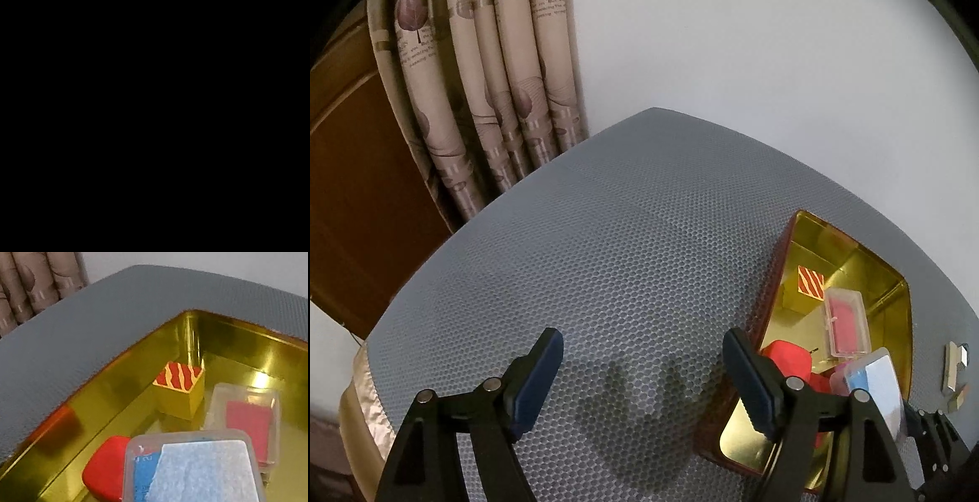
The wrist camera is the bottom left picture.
**Question:** Is it more than 10cm from the camera to point <64, 391>? Write 1 for yes and 0 for no.
**Answer:** 1

**Question:** Is it more than 90cm from the camera to point <4, 354>? Write 1 for yes and 0 for no.
**Answer:** 0

**Question:** Is it more than 20cm from the camera to point <23, 400>? Write 1 for yes and 0 for no.
**Answer:** 1

**Question:** Is it more than 20cm from the camera to point <114, 306>? Write 1 for yes and 0 for no.
**Answer:** 1

**Question:** Is it more than 20cm from the camera to point <42, 379>? Write 1 for yes and 0 for no.
**Answer:** 1

**Question:** Is it more than 30cm from the camera to point <20, 299>? Write 1 for yes and 0 for no.
**Answer:** 1

**Question:** What's the distance from my viewpoint to point <66, 390> (centimeters)? Roughly is fine.
**Answer:** 32cm

